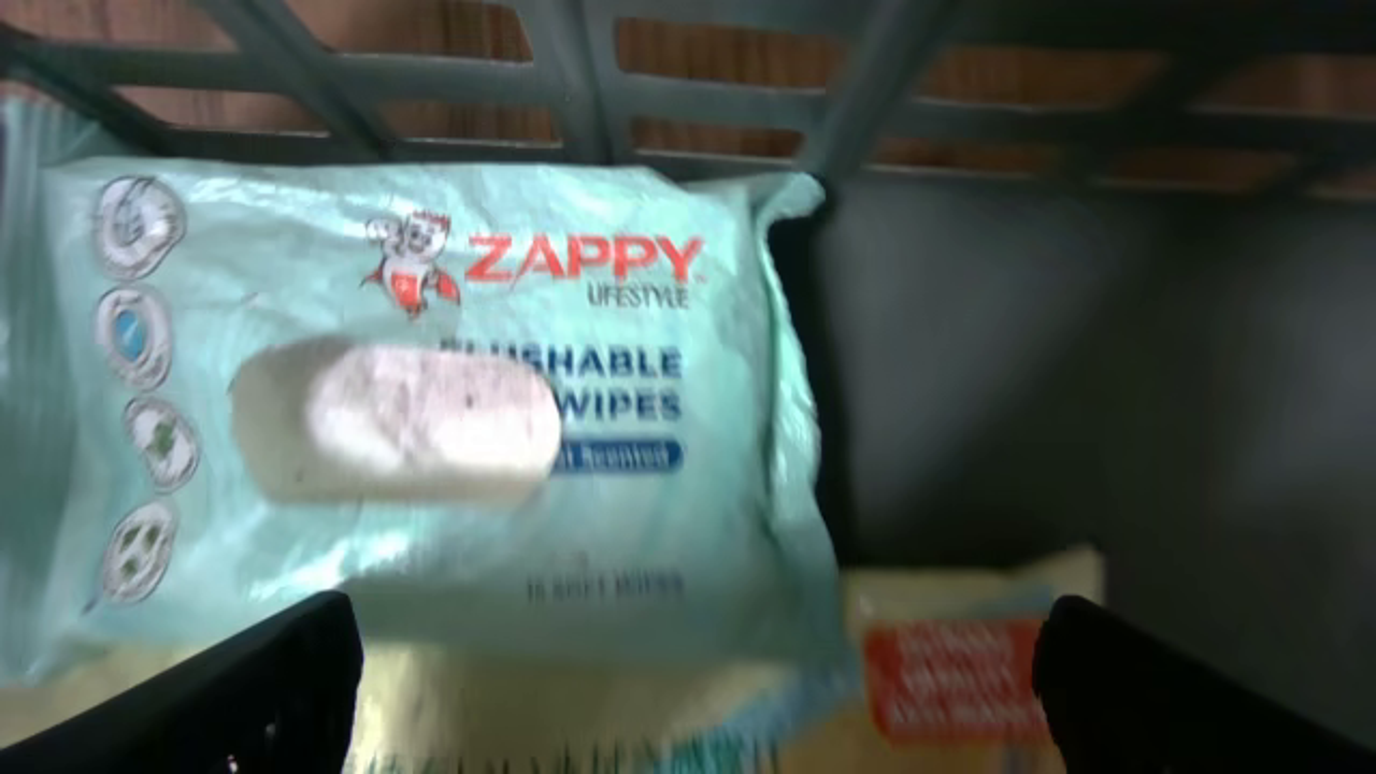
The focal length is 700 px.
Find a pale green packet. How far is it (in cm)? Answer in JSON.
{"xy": [590, 269], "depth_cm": 9.8}
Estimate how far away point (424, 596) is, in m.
0.098
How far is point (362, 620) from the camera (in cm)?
9.9
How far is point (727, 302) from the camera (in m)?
0.100
